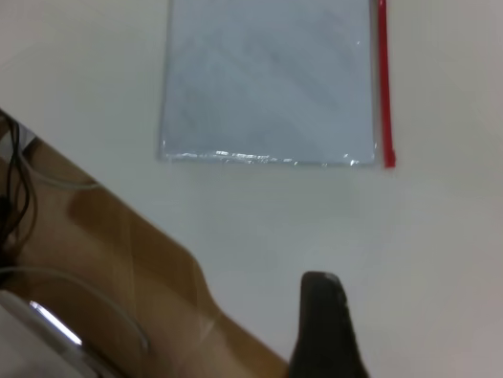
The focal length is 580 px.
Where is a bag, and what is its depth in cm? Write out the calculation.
Position in the image: (271, 43)
Opposite edges: (166, 43), (385, 43)
Apparent size = 385 - 166 = 219 px
Real size ≈ 23.3 cm
Distance = focal length · real size / apparent size = 580 · 23.3 / 219 = 61.7 cm
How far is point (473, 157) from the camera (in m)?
0.575
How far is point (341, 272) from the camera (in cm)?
54.4
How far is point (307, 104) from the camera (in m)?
0.600
